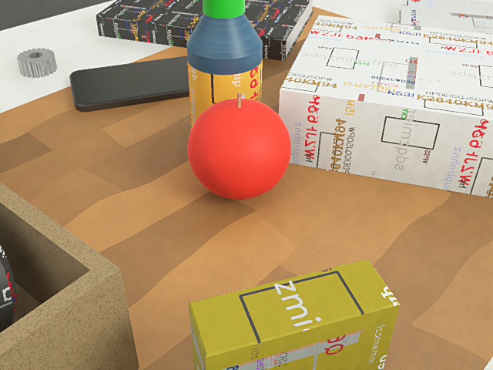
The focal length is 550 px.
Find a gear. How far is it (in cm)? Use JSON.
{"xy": [37, 62], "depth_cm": 54.5}
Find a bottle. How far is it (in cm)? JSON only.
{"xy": [223, 57], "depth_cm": 39.1}
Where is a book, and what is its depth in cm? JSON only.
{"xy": [186, 14], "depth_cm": 62.5}
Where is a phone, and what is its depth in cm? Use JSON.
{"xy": [129, 84], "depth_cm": 52.5}
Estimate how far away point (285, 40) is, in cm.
57.2
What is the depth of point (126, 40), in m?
0.627
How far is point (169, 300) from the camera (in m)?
0.327
